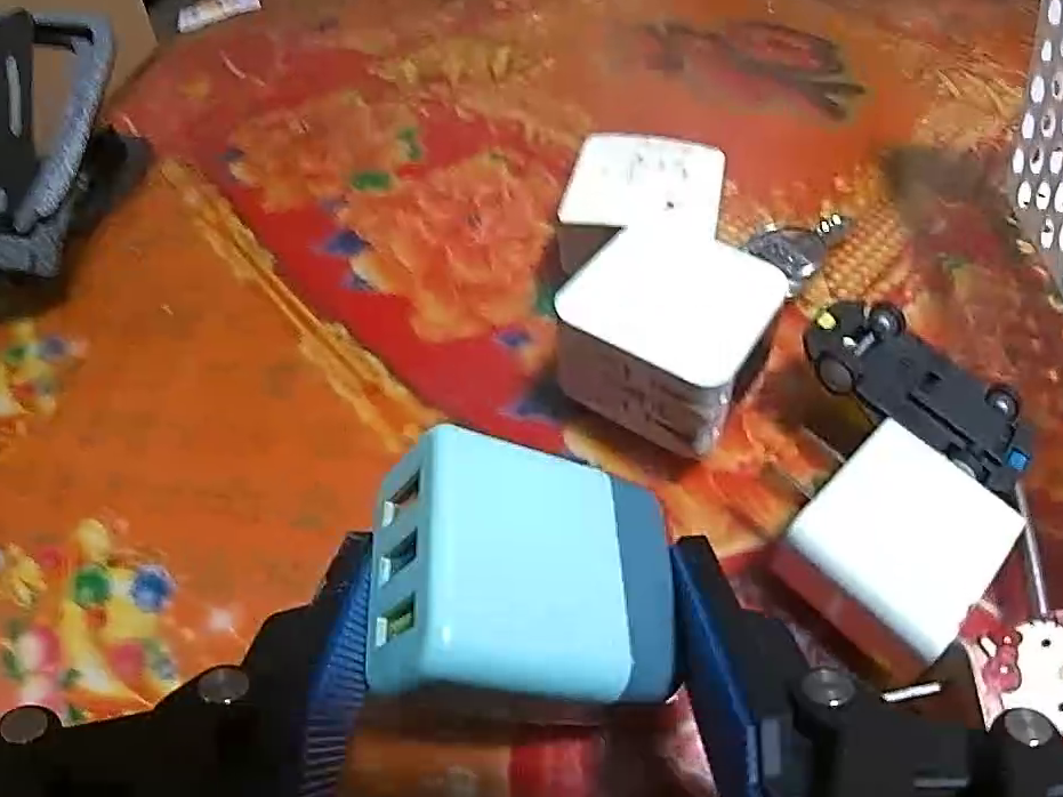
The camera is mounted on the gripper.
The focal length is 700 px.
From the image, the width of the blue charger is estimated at 4.7 cm.
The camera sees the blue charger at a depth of 9.5 cm.
